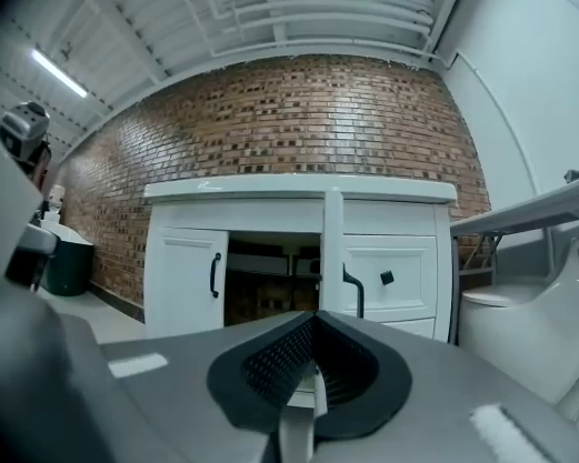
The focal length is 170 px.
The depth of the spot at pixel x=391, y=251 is 368 millimetres.
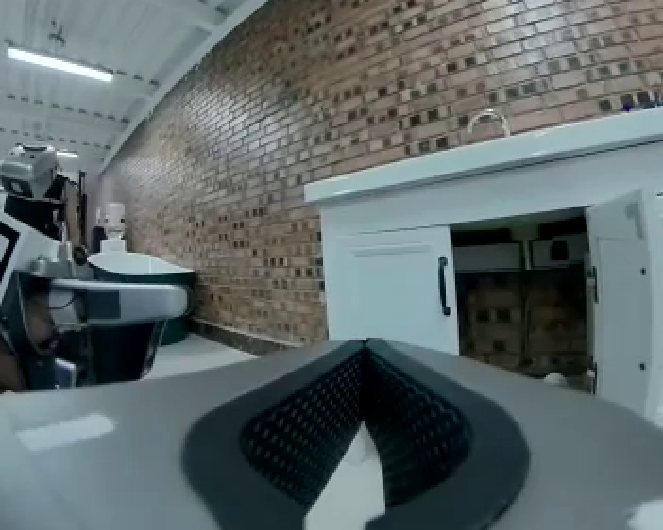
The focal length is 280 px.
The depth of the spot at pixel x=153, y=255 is 3174 millimetres.
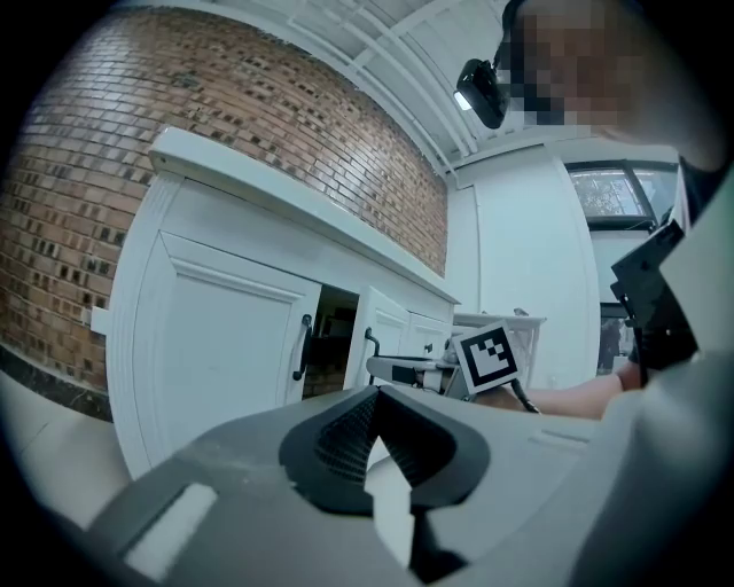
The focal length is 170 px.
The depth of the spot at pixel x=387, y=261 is 421 millimetres.
